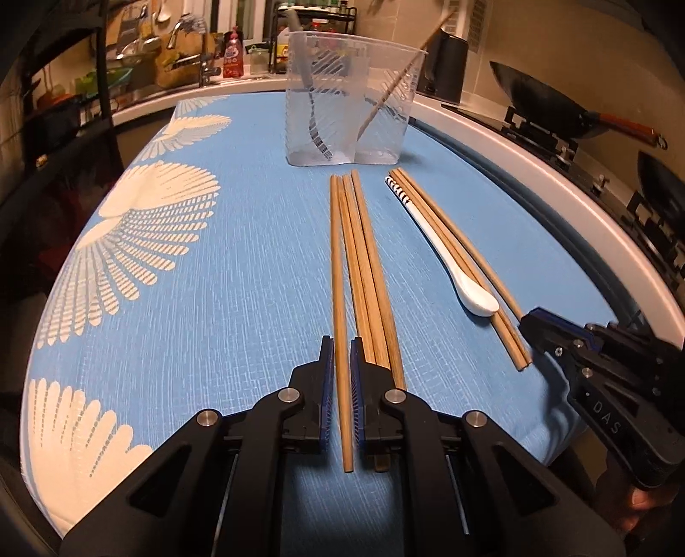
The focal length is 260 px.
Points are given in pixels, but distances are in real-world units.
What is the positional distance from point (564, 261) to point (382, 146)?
0.251 metres

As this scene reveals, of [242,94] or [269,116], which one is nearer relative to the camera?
[269,116]

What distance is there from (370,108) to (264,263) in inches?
8.30

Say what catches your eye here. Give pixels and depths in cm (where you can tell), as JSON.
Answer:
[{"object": "blue patterned cloth", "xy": [192, 300], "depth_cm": 13.7}, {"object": "wok", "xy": [539, 103]}, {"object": "clear plastic two-part holder", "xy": [348, 99]}]

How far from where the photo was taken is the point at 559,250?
0.230m

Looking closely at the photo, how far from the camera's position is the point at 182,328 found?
124 mm

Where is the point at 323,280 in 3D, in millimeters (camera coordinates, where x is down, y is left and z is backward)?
(1, 12, -159)

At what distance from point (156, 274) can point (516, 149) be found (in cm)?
48.6

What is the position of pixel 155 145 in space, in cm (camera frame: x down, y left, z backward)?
(-21.8, 30.9, -30.9)

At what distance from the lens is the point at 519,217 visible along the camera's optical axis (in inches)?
10.21

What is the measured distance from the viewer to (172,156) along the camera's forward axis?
27.8 centimetres

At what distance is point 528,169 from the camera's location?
28.4cm

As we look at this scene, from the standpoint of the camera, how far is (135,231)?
0.170 meters

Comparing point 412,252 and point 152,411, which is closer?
point 152,411

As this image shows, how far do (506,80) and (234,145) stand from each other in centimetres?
59.5

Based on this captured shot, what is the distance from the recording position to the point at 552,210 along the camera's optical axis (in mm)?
265

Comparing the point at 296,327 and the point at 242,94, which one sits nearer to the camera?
the point at 296,327

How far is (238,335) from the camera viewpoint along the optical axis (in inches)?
4.98
